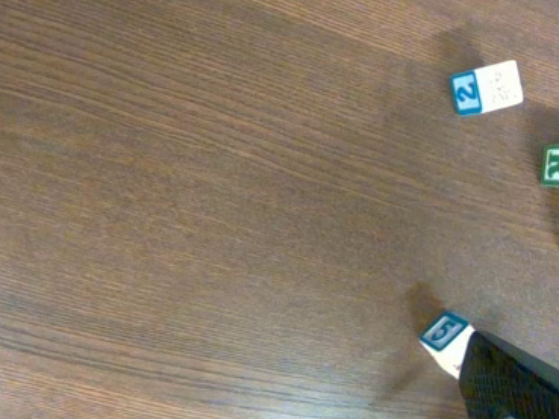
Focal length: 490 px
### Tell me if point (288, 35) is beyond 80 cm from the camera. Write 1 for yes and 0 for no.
0

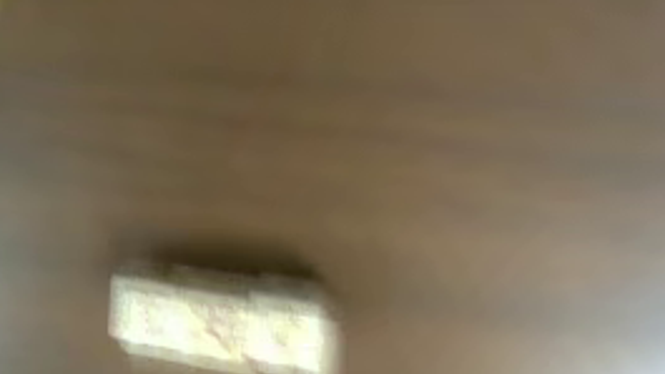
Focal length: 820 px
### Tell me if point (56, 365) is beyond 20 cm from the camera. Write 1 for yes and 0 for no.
1

